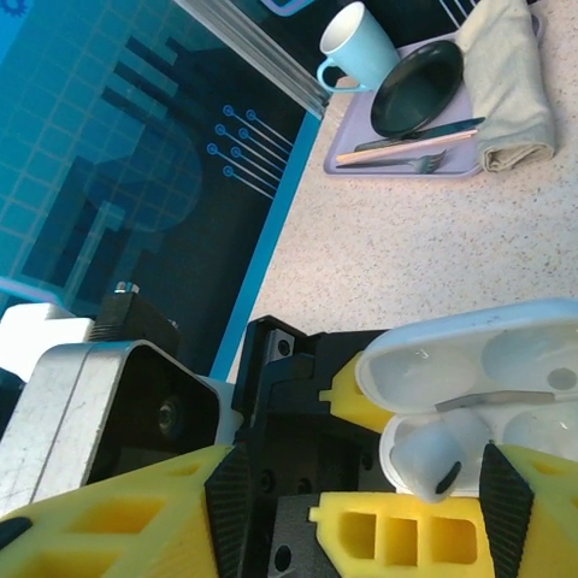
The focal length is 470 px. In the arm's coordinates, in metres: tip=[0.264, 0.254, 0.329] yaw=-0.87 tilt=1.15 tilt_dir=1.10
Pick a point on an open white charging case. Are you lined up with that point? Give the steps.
Open white charging case: at (511, 396)
Going straight down, the gripper lands at: (407, 478)
Gap right in the image ≈ 0.021 m
Gap up in the image ≈ 0.016 m
Image right, in the arm's axes = (cos(yaw), sin(yaw)) = (cos(-0.87), sin(-0.87)) = (0.645, -0.764)
Image up, in the arm's axes = (-sin(yaw), cos(yaw)) = (0.764, 0.645)
Move = gap right × image right + gap up × image up = 0.021 × (0.645, -0.764) + 0.016 × (0.764, 0.645) = (0.026, -0.006) m
Target = tip + move = (0.264, 0.254) + (0.026, -0.006) = (0.290, 0.248) m
Distance to move = √(0.026² + (-0.006)²) = 0.027 m
Lined up (within 0.02 m)? 0.027 ≥ 0.02, so no
